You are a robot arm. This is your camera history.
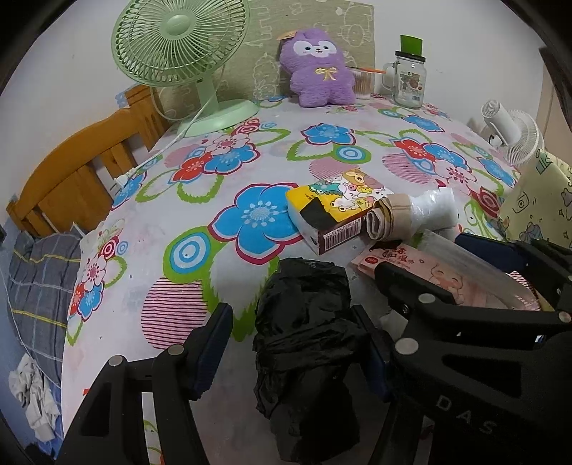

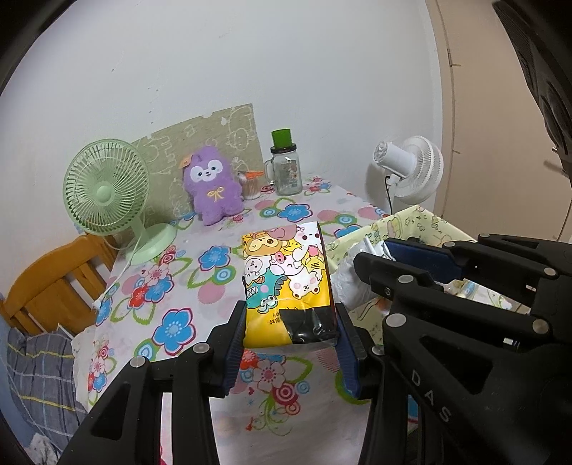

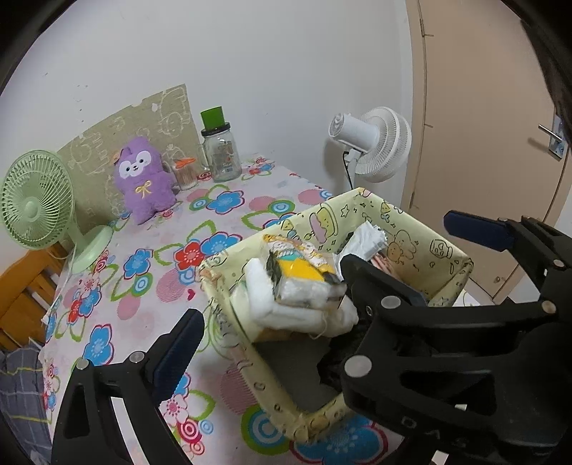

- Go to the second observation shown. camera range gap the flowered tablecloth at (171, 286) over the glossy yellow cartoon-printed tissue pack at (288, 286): 11.1 in
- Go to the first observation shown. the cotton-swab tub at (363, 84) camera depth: 15.1 in
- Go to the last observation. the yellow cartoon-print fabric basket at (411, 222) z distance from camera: 7.5 in
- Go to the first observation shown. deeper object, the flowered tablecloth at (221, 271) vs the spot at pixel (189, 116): The spot at pixel (189, 116)
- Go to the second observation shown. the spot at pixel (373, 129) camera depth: 30.6 in
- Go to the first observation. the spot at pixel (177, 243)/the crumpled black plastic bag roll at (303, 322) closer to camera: The crumpled black plastic bag roll at (303, 322)
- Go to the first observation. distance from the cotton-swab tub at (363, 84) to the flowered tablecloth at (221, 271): 20.2 in
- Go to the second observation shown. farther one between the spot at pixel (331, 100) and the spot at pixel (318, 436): The spot at pixel (331, 100)
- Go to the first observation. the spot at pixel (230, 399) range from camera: 3.9 in
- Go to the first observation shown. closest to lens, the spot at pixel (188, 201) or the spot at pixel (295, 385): The spot at pixel (295, 385)
